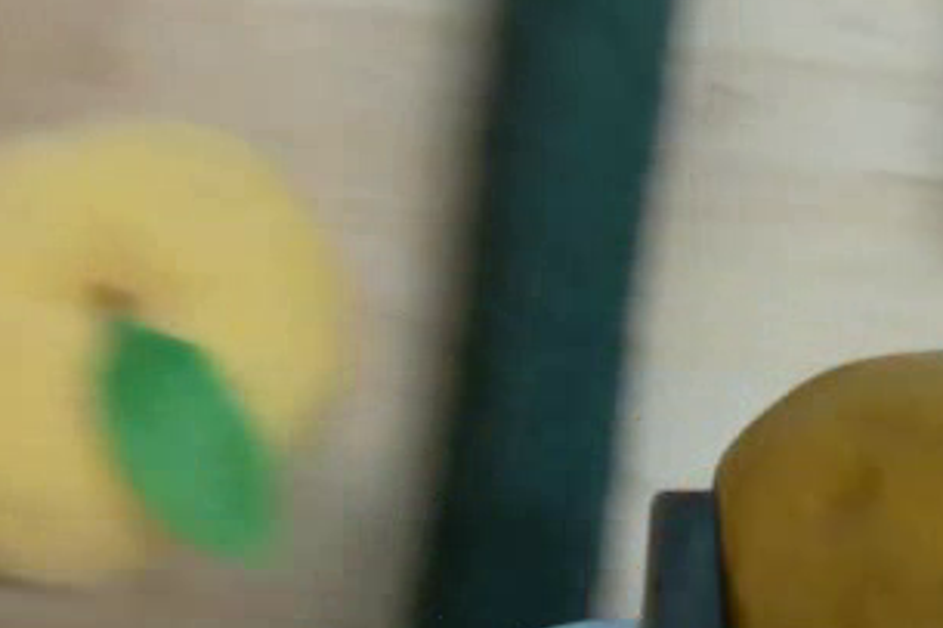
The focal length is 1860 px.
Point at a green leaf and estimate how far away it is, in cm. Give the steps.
Location: (190, 450)
Edge pixels: (112, 326), (254, 555)
Span in the image = sqrt((254 - 112)^2 + (555 - 326)^2) = 269 px
Actual span: about 4.2 cm
Distance = focal length * actual span / span in the image = 1860 * 4.2 / 269 = 29.0 cm
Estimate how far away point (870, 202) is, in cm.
38.0
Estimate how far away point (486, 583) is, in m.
0.325
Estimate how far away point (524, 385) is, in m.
0.329
